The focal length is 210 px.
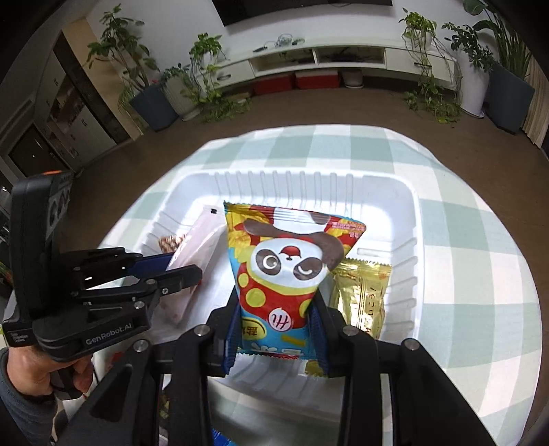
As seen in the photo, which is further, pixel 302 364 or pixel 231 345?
pixel 302 364

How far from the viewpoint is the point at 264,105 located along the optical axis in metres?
1.37

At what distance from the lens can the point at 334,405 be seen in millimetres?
103

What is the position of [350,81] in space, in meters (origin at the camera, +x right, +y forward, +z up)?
(0.562, 1.183, 1.175)

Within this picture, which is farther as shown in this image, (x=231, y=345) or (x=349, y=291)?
(x=349, y=291)

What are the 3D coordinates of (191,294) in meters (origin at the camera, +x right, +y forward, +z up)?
(-0.077, 0.177, -0.053)

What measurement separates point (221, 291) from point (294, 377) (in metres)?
0.10

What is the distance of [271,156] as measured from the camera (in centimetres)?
26.8

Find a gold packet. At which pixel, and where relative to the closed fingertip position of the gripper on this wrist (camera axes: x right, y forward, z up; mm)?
[363,292], offset (60, 4, -1)

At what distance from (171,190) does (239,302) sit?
208 mm

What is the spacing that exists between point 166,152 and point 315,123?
118.3cm

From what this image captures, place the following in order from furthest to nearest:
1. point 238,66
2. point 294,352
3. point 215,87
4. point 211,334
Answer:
point 215,87 → point 238,66 → point 294,352 → point 211,334

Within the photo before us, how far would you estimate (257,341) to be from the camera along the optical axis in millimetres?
100

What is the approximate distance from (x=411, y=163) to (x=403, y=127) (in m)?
1.02

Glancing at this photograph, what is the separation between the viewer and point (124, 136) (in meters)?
2.06

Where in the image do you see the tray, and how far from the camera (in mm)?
[343, 181], 184 mm

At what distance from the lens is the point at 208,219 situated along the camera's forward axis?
196mm

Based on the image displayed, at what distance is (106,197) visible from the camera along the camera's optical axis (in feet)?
5.00

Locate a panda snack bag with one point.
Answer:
(288, 270)

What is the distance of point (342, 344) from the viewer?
0.07 meters
